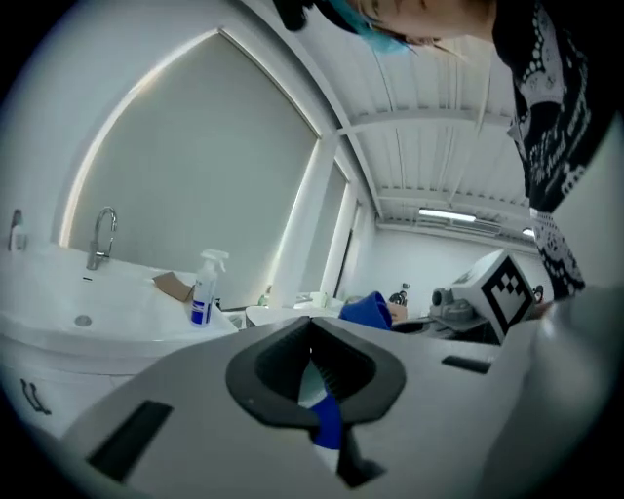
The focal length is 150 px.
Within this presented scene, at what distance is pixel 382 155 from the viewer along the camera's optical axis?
2.03 m

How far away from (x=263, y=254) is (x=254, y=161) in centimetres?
80.8

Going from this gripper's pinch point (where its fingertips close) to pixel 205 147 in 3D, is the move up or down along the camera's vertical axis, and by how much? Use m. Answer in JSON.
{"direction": "up", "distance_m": 0.706}

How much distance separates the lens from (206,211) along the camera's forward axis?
82.5cm

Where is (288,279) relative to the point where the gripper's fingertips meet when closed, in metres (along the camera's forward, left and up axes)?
(1.283, 0.218, -0.230)

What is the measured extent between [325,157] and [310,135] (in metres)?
0.33

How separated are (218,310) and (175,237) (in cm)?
59.3

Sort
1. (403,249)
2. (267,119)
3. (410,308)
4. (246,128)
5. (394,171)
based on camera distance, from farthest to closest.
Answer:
1. (403,249)
2. (410,308)
3. (394,171)
4. (267,119)
5. (246,128)

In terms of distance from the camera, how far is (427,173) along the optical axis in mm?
2026

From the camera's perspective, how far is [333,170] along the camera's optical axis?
6.722 ft

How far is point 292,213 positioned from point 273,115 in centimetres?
98.1

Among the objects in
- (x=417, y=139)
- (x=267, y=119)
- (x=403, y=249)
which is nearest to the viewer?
(x=267, y=119)

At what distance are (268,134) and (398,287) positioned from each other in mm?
4045

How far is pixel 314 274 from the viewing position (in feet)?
6.76

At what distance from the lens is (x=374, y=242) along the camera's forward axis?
3.97 meters

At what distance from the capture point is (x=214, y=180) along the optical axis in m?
0.82

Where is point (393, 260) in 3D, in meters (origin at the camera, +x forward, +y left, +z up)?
(3.617, -2.229, -0.289)

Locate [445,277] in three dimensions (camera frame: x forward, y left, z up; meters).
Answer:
(2.880, -3.366, -0.684)

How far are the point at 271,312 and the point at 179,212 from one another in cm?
85.2

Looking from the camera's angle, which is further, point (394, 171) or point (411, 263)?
point (411, 263)

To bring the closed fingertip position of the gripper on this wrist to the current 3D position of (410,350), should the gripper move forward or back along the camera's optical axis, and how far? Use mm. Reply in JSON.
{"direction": "back", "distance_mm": 55}

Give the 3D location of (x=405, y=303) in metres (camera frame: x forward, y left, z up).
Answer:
(2.693, -2.009, -1.137)

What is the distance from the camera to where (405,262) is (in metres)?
3.46

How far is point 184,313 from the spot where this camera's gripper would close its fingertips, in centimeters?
51.8

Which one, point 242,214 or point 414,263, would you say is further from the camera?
point 414,263

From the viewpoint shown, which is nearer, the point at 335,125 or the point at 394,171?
the point at 335,125

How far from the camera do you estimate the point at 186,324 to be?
12.77 inches
